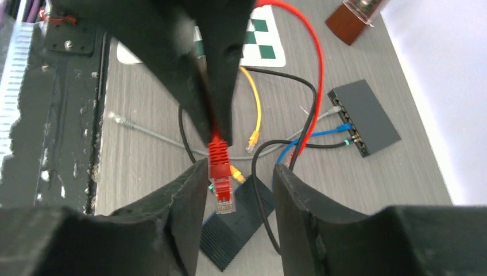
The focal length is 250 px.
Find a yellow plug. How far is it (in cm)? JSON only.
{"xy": [254, 137], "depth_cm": 45.2}
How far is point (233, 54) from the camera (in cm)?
10.4
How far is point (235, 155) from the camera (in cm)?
44.0
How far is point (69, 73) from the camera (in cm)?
40.5
